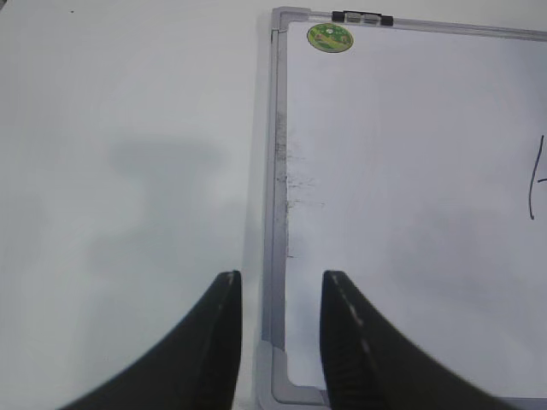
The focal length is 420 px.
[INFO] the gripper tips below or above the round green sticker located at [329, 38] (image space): below
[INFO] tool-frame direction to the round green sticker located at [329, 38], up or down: up
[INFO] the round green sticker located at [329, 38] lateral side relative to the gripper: right
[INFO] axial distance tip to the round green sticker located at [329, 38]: 43 centimeters
